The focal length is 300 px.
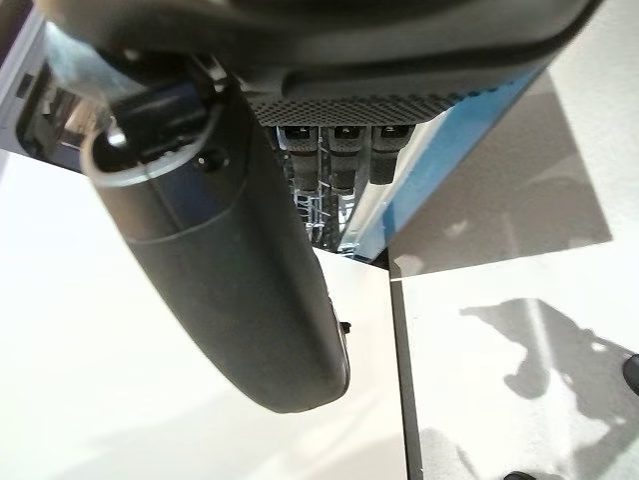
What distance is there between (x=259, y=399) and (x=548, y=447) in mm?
724

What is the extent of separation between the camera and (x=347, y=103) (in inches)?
3.00

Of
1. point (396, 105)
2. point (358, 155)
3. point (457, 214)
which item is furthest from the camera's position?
point (457, 214)

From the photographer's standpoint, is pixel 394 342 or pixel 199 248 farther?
pixel 394 342

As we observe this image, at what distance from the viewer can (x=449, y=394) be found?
69.3cm

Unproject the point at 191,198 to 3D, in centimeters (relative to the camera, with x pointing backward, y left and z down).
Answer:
(-5.0, 2.1, -0.9)

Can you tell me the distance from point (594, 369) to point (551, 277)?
17.2cm

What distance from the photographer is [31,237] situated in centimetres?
28.1

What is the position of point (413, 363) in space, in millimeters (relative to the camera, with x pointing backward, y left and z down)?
(-768, -241, 287)

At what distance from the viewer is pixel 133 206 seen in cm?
5.0

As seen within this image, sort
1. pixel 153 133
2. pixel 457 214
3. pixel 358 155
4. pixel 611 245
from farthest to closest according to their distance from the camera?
1. pixel 457 214
2. pixel 611 245
3. pixel 358 155
4. pixel 153 133

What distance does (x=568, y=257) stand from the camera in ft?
1.91

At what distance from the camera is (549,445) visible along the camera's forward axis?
21.95 inches

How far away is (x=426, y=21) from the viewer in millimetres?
45

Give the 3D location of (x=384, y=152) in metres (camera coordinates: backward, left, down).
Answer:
(-0.159, -0.035, -0.051)

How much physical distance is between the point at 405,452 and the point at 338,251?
18.10 inches

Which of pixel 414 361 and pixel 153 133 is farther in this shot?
pixel 414 361

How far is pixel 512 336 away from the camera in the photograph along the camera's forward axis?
626mm

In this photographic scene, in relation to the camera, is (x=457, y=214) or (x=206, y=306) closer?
(x=206, y=306)

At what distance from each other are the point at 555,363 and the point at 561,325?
0.237 feet

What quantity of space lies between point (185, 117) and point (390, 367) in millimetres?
744

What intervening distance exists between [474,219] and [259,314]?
0.76m

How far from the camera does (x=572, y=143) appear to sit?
1.977 ft
